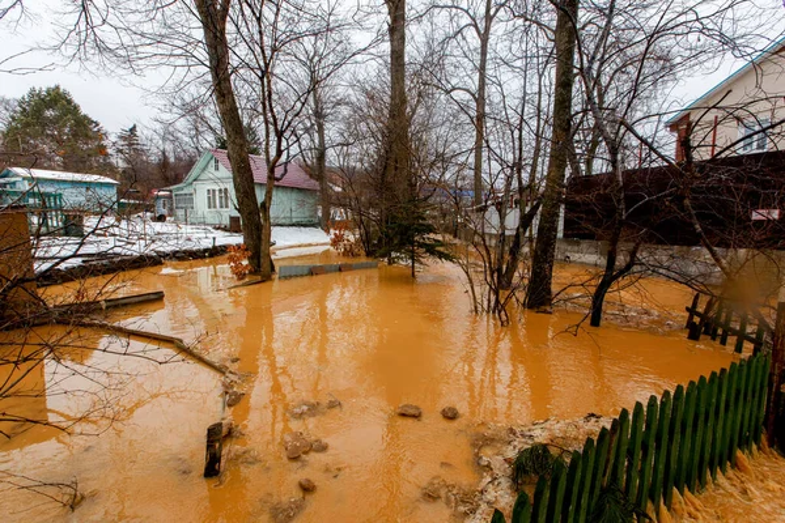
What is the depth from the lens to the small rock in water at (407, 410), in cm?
345.3
